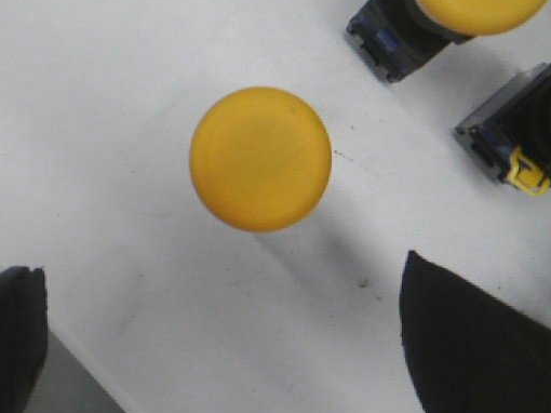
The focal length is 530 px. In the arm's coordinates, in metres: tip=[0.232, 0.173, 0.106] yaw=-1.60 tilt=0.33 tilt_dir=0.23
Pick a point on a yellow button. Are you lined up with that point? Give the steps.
Yellow button: at (260, 148)
Going straight down, the gripper lands at: (238, 251)
Offset right in the image ≈ 0.008 m
Offset up in the image ≈ 0.040 m
Image right, in the arm's axes = (cos(yaw), sin(yaw)) = (cos(-1.60), sin(-1.60)) = (-0.029, -1.000)
Image up, in the arm's axes = (-sin(yaw), cos(yaw)) = (1.000, -0.029)
Move = offset right × image right + offset up × image up = 0.008 × (-0.029, -1.000) + 0.040 × (1.000, -0.029) = (0.040, -0.009) m
Target = tip + move = (0.232, 0.173) + (0.040, -0.009) = (0.272, 0.164) m
Length of the move = √(0.040² + (-0.009)²) = 0.041 m
Lined up (within 0.02 m)? 0.041 ≥ 0.02, so no
